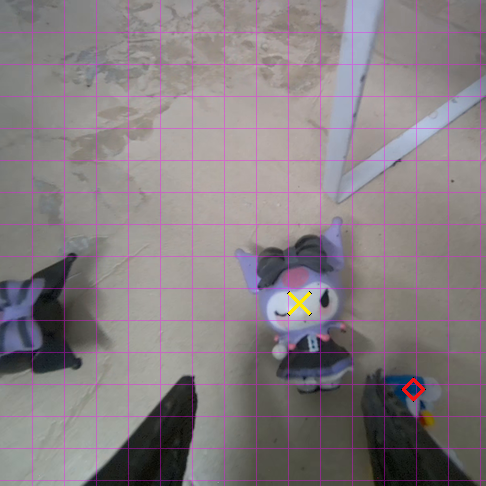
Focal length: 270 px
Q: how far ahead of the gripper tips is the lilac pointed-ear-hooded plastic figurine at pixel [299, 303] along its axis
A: The lilac pointed-ear-hooded plastic figurine at pixel [299, 303]: 24 mm.
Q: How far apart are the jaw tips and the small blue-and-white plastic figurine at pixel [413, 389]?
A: The fingertips are 58 mm from the small blue-and-white plastic figurine at pixel [413, 389].
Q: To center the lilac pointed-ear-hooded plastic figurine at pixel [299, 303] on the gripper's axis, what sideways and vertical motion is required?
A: Slide 9 mm right and 18 mm up.
